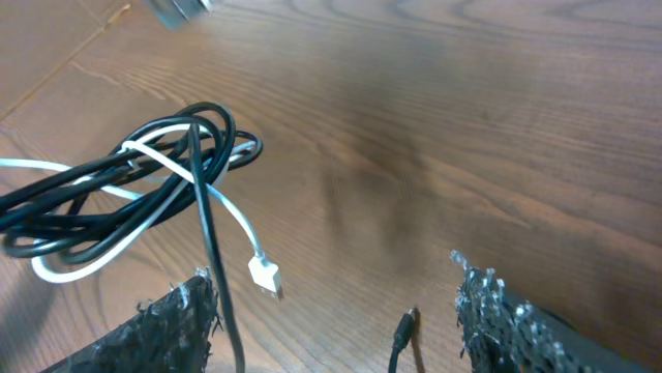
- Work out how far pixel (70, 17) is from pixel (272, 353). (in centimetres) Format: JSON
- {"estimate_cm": 89.1}
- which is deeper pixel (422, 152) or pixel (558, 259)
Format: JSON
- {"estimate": "pixel (422, 152)"}
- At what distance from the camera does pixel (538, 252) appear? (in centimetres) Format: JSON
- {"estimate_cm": 23.1}
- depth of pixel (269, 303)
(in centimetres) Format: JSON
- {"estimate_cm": 27.9}
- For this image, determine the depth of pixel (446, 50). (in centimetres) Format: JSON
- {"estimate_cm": 36.6}
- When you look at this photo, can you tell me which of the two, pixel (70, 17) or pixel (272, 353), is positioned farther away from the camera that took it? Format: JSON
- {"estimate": "pixel (70, 17)"}
